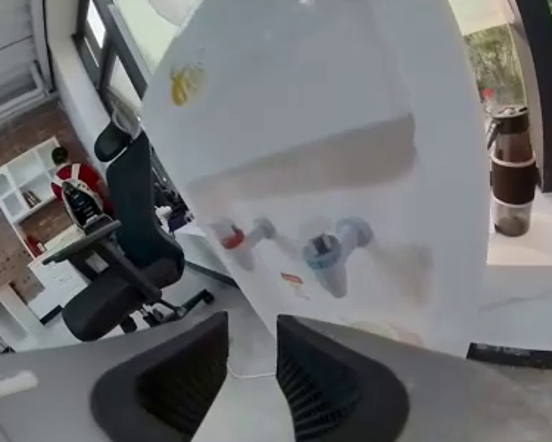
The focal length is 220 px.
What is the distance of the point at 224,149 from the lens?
15.0cm

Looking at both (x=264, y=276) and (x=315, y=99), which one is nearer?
(x=315, y=99)

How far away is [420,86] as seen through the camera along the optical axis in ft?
0.213

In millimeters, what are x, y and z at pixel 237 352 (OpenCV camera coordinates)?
(-164, 605, 929)

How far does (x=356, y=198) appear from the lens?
15.3 centimetres

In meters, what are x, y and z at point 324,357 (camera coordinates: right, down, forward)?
(0.018, 0.048, 0.072)

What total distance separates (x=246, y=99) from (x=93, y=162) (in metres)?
3.171

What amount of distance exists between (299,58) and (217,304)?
131.2 centimetres

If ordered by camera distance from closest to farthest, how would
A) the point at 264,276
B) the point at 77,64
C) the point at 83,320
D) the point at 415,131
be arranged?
the point at 415,131 → the point at 264,276 → the point at 83,320 → the point at 77,64

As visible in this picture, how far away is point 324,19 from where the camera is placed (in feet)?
0.213

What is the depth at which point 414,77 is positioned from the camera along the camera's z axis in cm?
6.4

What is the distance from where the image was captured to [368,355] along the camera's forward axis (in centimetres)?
7.0

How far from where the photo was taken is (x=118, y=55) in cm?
100.3

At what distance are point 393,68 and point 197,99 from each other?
11.8 cm

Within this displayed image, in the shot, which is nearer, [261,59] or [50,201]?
[261,59]

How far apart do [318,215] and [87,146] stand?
3009 mm

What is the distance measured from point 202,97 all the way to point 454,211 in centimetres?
15.6

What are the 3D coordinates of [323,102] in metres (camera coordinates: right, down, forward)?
(0.021, -0.051, 0.089)

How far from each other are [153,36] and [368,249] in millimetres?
1484

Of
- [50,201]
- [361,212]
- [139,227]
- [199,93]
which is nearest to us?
[199,93]

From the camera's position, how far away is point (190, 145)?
172mm

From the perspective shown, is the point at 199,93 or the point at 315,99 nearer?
the point at 315,99

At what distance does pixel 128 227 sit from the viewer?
0.960 meters
